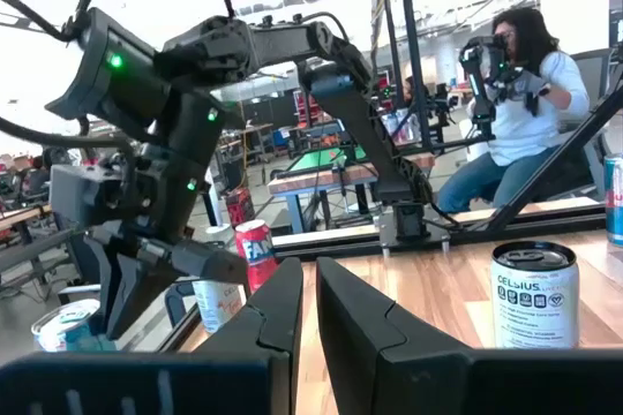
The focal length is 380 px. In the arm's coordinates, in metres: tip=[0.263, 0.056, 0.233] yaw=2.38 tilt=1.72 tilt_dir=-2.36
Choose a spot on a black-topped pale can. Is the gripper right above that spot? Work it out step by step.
Black-topped pale can: at (533, 265)
Going straight down, the gripper lands: below the picture
Error right in the picture ≈ 0.164 m
Error up in the picture ≈ 0.158 m
Picture right, in the arm's axes = (cos(yaw), sin(yaw)) = (cos(2.38), sin(2.38)) = (-0.724, 0.690)
Picture up, in the arm's axes = (-sin(yaw), cos(yaw)) = (-0.690, -0.724)
Move = error right × picture right + error up × picture up = 0.164 × (-0.724, 0.690) + 0.158 × (-0.690, -0.724) = (-0.228, -0.001) m
Goal = tip + move = (0.263, 0.056) + (-0.228, -0.001) = (0.035, 0.055) m
Distance to move = √((-0.228)² + (-0.001)²) = 0.228 m
Lined up (within 0.02 m)? 0.228 ≥ 0.02, so no
